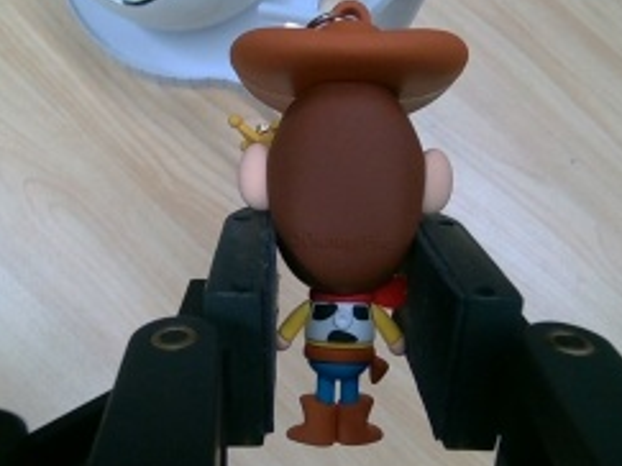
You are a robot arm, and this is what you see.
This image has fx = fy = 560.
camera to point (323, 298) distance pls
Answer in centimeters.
9.7 cm.

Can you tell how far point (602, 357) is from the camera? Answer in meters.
0.069 m.

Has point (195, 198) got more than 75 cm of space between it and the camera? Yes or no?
No.

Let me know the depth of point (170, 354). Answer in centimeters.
6.8 cm.

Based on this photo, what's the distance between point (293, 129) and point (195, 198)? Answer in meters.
0.259 m.

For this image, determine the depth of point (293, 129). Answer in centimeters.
9.3 cm.

